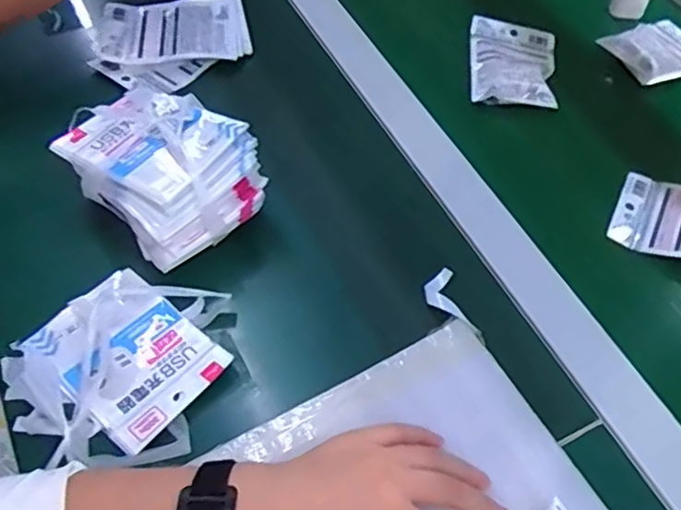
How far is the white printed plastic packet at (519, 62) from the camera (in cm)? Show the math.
Edges: (511, 23), (511, 105)
Actual size ≈ 9.2 cm
Apparent size = 105 - 23 = 82 px
Focal length ≈ 640 px
Depth = focal length · actual size / apparent size = 640 · 9.2 / 82 = 71.8 cm
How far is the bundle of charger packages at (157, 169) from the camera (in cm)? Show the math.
Edges: (121, 98), (227, 237)
Actual size ≈ 15.1 cm
Apparent size = √((227 - 121)² + (237 - 98)²) = 175 px
Depth = focal length · actual size / apparent size = 640 · 15.1 / 175 = 55.2 cm
